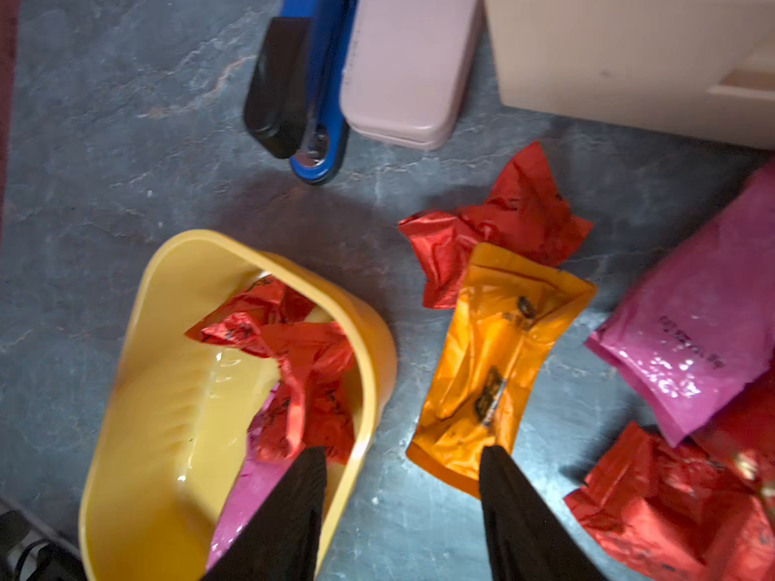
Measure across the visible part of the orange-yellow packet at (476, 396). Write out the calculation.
True size ~ 12.6 cm
Endpoints: (439, 478), (538, 263)
Size in the image = sqrt((538 - 439)**2 + (478 - 263)**2) = 237 px
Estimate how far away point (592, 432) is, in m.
0.18
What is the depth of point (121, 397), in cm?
21.4
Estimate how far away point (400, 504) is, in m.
0.22
